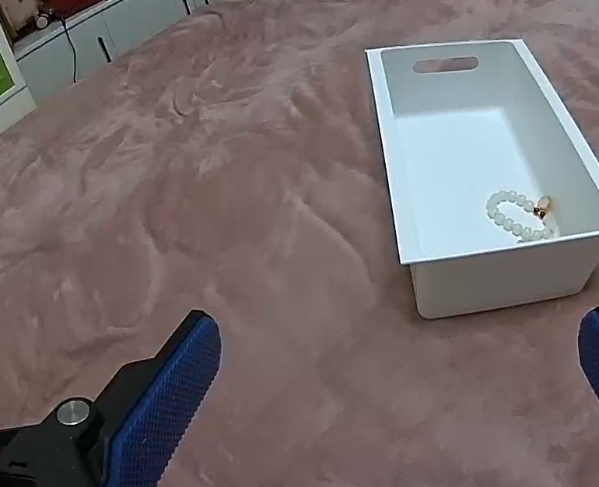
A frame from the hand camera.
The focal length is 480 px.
Estimate the distance between the camera and the bin at pixel (500, 298). I need it in meters. Reply in plain English. Answer: Maybe 0.370 m.
Check the photo: how much farther is the point at (69, 25) than the point at (335, 10), in meters? Reply in plain English. Answer: Around 0.460 m deeper.
Is the point at (525, 252) less than 0.2 m out from the lens? Return a boolean. Answer: false
I need the actual distance from the bin at pixel (500, 298) to the point at (284, 71), not the on-screen one. I need it in meters. Reply in plain English. Answer: Roughly 0.536 m.
depth from camera for the point at (142, 39)
I need it in meters. Reply in plain English. Answer: About 1.551 m.
